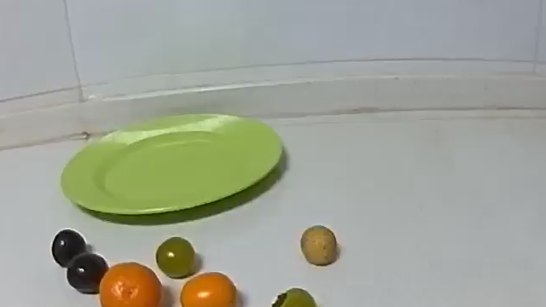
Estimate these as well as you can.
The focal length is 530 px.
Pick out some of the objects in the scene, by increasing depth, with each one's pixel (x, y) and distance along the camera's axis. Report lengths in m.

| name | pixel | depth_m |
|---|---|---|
| dark purple grape | [85, 272] | 0.342 |
| green tomato | [176, 258] | 0.354 |
| dark purple grape | [67, 244] | 0.374 |
| green plate | [171, 164] | 0.517 |

